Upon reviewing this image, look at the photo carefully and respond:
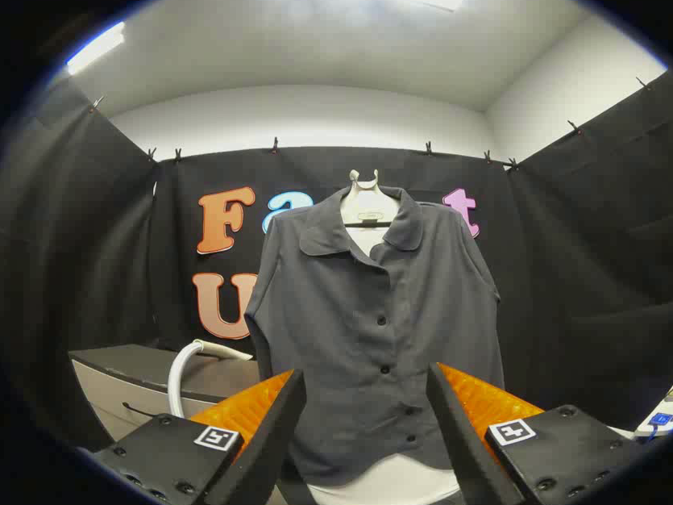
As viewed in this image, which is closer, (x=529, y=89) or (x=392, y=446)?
(x=392, y=446)

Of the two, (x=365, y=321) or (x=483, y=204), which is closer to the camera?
(x=365, y=321)

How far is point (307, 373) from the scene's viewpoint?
42.7 cm

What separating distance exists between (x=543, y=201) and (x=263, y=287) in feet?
4.755

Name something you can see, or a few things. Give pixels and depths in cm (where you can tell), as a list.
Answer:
- mannequin [367,205]: 55.2 cm
- cabinet [125,381]

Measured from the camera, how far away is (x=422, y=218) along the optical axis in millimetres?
523

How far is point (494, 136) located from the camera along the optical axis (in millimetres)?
2005

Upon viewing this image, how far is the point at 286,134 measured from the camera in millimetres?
1906

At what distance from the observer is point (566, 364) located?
2.599 feet

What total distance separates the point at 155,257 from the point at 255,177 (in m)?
0.703

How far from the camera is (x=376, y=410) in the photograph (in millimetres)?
396

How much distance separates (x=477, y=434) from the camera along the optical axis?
0.064m

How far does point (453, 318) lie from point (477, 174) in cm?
119.8

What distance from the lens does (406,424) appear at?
15.23 inches

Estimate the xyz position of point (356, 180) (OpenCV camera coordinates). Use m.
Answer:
(0.042, -0.186, 0.571)

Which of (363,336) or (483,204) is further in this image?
(483,204)

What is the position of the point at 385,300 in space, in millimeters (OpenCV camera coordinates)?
(88, 100, 466)

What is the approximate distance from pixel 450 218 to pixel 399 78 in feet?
7.527
